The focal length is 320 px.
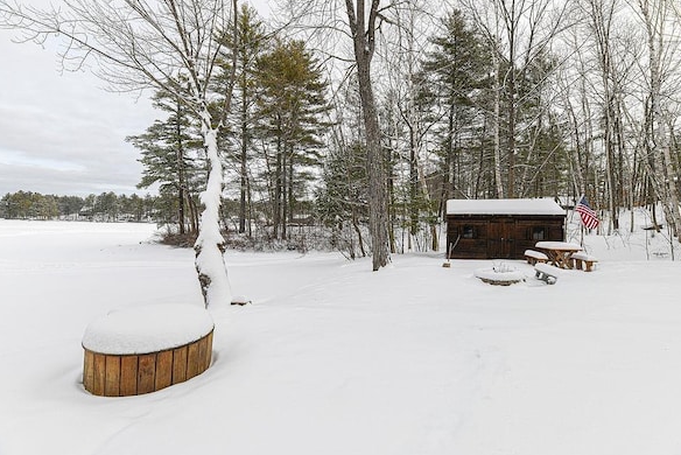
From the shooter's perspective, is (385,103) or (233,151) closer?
(385,103)

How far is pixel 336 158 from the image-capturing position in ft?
44.0

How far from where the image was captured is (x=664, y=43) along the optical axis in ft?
31.5

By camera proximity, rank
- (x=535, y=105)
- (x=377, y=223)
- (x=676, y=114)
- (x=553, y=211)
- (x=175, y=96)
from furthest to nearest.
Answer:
(x=535, y=105)
(x=676, y=114)
(x=553, y=211)
(x=377, y=223)
(x=175, y=96)

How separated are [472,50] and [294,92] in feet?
28.0

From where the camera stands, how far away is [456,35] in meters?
14.3

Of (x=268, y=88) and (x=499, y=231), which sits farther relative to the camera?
(x=268, y=88)

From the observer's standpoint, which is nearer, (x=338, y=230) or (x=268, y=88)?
(x=338, y=230)

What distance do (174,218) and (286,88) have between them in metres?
13.1

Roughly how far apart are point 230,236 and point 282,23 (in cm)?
1265

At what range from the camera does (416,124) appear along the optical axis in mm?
13106

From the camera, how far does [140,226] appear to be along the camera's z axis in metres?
36.2

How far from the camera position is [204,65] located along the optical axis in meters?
6.44

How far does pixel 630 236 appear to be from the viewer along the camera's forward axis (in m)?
13.3

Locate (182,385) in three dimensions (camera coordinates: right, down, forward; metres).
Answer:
(-1.25, 1.24, 2.55)

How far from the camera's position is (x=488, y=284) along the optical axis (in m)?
5.72

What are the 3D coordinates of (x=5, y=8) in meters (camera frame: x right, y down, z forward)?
(-5.03, -3.29, 4.86)

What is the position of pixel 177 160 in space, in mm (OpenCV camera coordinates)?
(-9571, -3965, 18996)

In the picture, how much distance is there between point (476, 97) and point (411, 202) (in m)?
6.73

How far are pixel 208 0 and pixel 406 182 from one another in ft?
29.1

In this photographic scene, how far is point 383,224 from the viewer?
772cm

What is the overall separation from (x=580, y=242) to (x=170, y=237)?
20.5 m

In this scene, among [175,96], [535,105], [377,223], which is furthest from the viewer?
[535,105]
